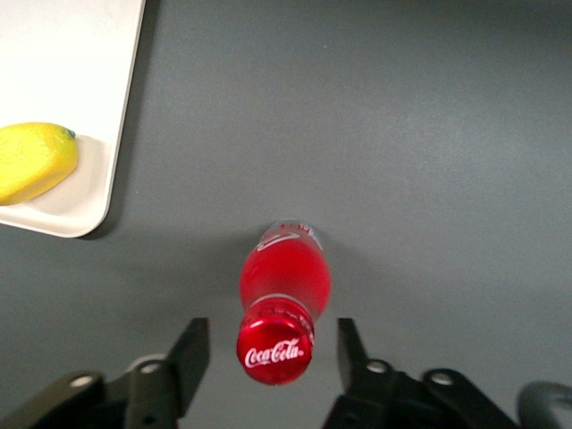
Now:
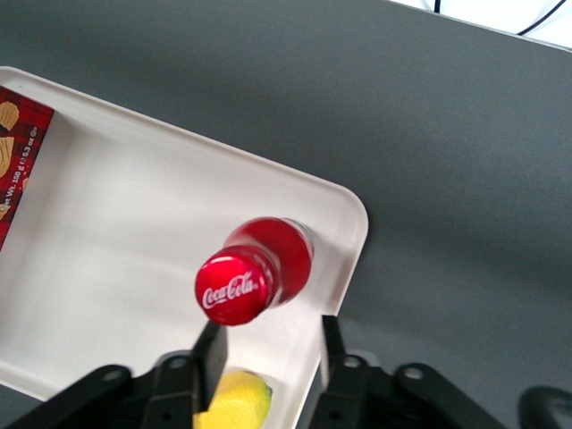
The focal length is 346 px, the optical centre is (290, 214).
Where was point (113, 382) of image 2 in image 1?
on the gripper
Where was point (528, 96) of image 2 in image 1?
out of view
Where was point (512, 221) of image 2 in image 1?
out of view
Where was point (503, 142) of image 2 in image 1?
out of view
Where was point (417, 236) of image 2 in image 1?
out of view
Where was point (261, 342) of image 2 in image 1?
[67, 100]
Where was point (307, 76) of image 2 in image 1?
out of view
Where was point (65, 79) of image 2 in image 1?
out of view
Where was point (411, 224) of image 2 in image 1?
out of view
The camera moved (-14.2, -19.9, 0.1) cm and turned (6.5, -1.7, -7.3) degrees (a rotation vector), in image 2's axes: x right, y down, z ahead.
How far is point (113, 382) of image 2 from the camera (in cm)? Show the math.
In image 1: it moves with the camera, so can't triangulate
Depth ≈ 10.1 cm
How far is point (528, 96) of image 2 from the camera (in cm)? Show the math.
In image 1: out of view, so can't triangulate
Depth ≈ 29.9 cm
